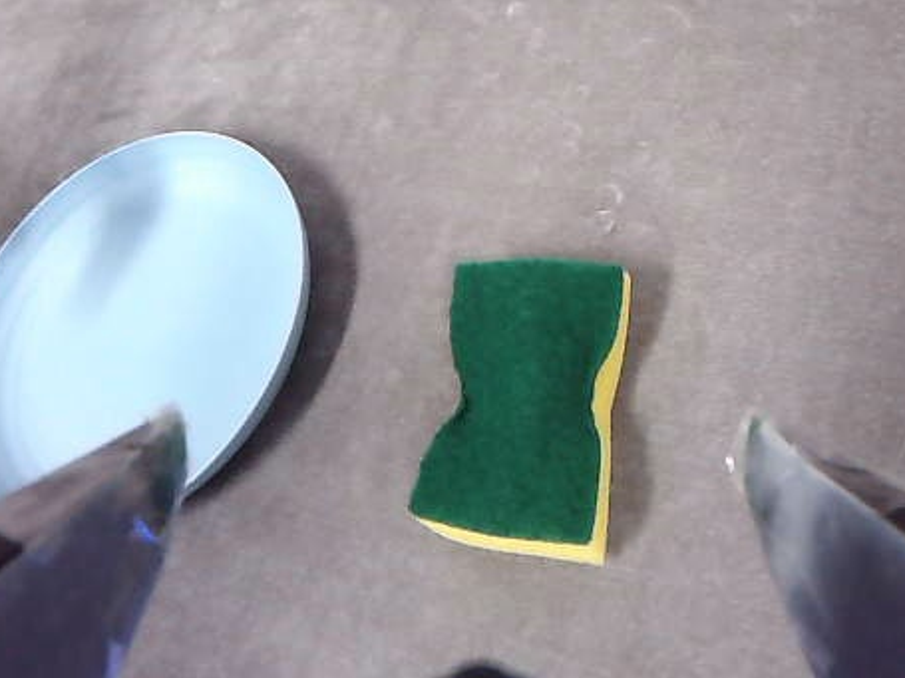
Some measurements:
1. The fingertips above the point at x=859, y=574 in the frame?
yes
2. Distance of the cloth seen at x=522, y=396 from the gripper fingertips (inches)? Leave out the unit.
7.2
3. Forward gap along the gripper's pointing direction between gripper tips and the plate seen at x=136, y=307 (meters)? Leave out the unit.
0.293
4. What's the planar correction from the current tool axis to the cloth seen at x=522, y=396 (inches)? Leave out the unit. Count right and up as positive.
(0.8, -3.3)
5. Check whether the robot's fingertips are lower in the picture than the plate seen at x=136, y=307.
yes
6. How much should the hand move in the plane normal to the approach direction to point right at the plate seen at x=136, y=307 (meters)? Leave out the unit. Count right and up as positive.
(-0.163, -0.109)
